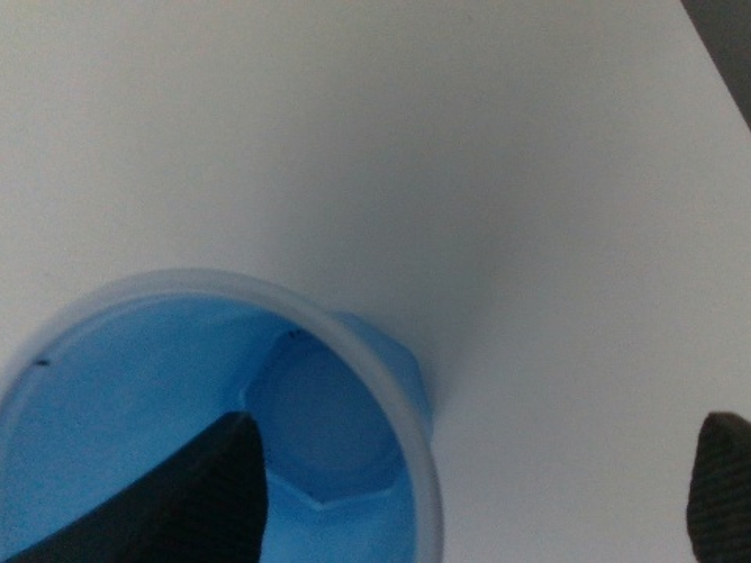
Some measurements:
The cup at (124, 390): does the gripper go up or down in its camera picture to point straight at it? Up.
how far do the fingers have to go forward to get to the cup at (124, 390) 0.8 centimeters.
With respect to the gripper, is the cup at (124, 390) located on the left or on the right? Left.
